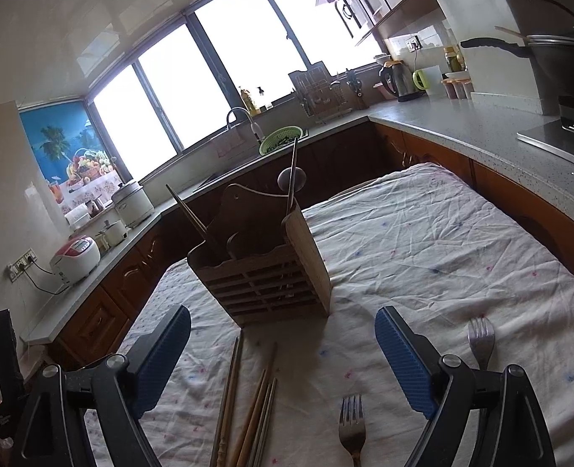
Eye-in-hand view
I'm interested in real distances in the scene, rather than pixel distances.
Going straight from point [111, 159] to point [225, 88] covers 1.34m.
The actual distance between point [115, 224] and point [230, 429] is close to 1.60m.
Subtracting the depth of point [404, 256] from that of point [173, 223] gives 1.28m.
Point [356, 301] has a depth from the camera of 0.31m.
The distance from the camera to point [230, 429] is 0.22m.
